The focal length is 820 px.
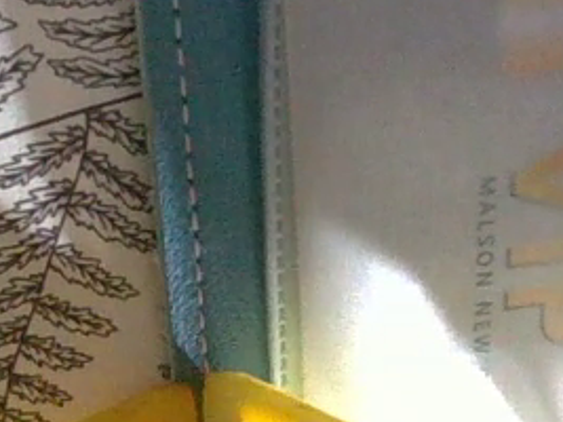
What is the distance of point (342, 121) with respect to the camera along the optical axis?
0.09m

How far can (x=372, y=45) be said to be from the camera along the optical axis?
86 millimetres

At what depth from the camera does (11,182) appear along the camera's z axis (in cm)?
8.2

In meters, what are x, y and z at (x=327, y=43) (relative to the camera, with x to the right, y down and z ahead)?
(0.005, -0.017, 0.085)

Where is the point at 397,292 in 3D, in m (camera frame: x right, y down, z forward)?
(0.013, 0.009, 0.096)

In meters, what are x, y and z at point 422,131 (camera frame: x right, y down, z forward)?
(0.015, -0.009, 0.090)

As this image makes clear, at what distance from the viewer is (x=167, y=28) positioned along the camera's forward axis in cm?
8.3

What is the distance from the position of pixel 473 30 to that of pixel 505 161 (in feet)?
0.05

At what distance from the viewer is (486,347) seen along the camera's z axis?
10.2 cm

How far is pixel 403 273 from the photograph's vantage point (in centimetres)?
9.5

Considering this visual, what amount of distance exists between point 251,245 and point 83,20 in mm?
30

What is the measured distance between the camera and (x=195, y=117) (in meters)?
0.09

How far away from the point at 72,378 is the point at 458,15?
0.06 m

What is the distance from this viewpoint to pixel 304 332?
0.10 meters

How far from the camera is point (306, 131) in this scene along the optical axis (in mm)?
88

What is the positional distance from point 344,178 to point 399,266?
0.041 ft

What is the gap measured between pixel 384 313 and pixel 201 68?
1.37 inches
